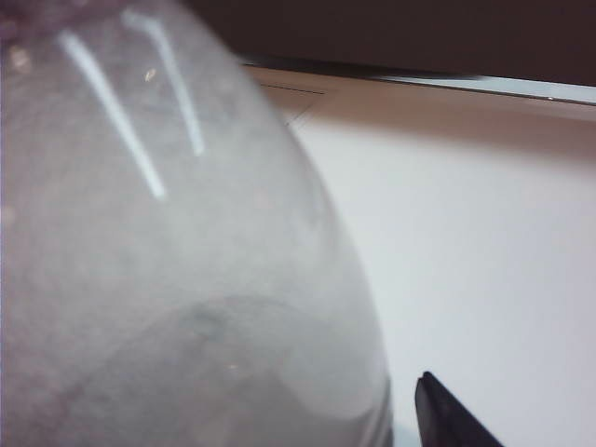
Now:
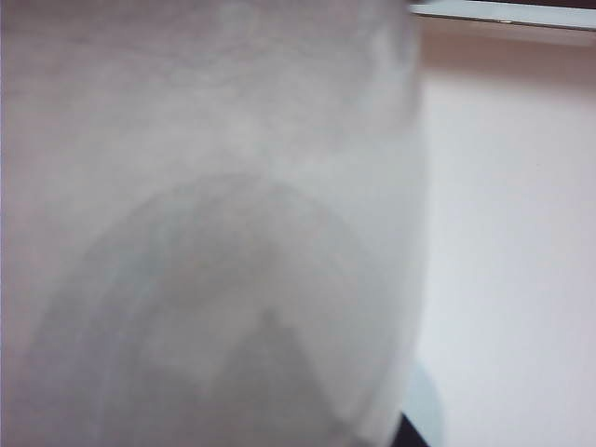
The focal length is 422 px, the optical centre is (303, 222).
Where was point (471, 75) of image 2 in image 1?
[530, 153]
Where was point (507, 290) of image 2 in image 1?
[571, 378]
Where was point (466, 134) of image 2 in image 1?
[526, 213]
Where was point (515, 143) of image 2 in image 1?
[577, 225]
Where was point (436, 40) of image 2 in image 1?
[494, 116]
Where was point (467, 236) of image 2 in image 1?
[529, 318]
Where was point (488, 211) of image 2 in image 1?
[550, 294]
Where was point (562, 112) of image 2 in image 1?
out of view
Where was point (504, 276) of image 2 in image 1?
[567, 363]
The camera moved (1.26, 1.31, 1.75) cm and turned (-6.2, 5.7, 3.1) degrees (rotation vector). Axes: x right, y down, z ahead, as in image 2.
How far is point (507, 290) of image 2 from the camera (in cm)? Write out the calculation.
In image 1: (571, 378)
Lens distortion: small
Without the rotation = (571, 378) rotated by (6.2, -5.7, -3.1) degrees = (515, 309)
Parallax in y = 309 − 290 = 19 px
Pixels from centre = 309 − 222 = 87 px
Depth = (focal length × move down − pixels from centre × move ahead) / parallax = (422 × 1.31 − 87 × 1.75) / 19 = (552.82 − 152.25) / 19 = 400.57 / 19 = 21.1 cm
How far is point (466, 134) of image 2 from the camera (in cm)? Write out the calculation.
In image 1: (526, 213)
Lens distortion: small
Without the rotation = (526, 213) rotated by (6.2, -5.7, -3.1) degrees = (475, 158)
Parallax in y = 158 − 134 = 24 px
Pixels from centre = 158 − 222 = -64 px
Depth = (focal length × move down − pixels from centre × move ahead) / parallax = (422 × 1.31 − (-64) × 1.75) / 24 = (552.82 − (-112)) / 24 = 664.82 / 24 = 27.7 cm
